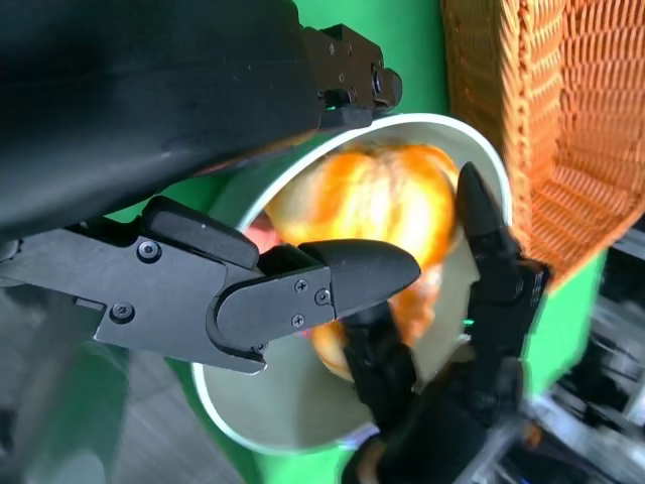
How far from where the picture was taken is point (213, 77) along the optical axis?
0.079 metres

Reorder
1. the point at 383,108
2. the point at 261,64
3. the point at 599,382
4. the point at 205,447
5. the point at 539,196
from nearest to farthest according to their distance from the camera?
the point at 261,64
the point at 383,108
the point at 539,196
the point at 205,447
the point at 599,382

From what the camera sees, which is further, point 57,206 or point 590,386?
point 590,386

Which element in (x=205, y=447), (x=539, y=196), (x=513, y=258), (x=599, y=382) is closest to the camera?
(x=513, y=258)

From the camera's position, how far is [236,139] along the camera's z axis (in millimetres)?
84

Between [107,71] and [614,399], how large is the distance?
3239 mm

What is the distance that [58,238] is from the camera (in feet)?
0.272

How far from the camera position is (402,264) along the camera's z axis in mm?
148

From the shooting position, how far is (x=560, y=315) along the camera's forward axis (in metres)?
0.593

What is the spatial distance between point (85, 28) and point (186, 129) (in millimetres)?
22

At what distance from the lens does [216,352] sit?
11.0cm

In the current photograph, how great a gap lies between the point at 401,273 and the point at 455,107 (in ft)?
0.648

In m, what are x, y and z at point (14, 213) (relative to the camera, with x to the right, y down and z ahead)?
(-0.050, -0.005, 0.062)

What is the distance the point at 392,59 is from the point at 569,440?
8.470 ft

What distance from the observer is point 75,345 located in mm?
398

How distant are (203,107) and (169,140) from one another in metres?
0.010

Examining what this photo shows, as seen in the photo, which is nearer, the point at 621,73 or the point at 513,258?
the point at 513,258

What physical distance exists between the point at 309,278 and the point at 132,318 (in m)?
0.051

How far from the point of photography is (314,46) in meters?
0.126

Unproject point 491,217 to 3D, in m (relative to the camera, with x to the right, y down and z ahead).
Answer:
(0.084, -0.013, 0.204)

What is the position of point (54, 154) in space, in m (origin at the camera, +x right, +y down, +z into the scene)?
(-0.044, -0.014, 0.062)

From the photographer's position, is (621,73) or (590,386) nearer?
(621,73)

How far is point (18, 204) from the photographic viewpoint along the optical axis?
62mm
